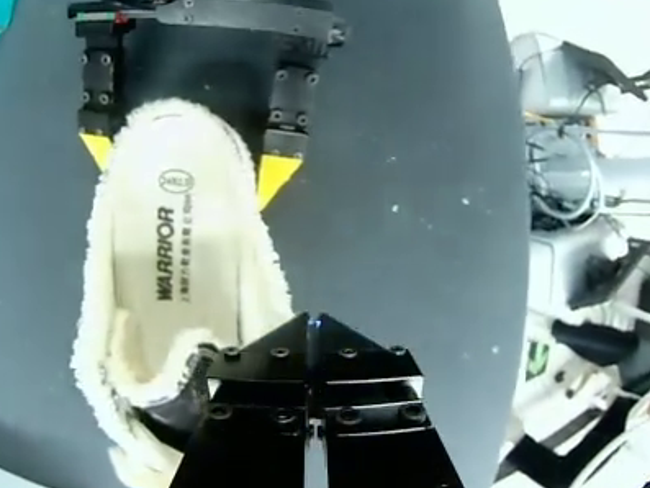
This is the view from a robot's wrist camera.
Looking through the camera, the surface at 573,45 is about 67.6 centimetres away.
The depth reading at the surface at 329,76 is 18.9 centimetres.
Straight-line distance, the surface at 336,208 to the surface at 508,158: 13.6 centimetres.
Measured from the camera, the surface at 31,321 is 17.3 centimetres away.
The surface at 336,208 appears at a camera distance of 20.3 centimetres.
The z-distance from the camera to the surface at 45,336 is 17.7 centimetres.
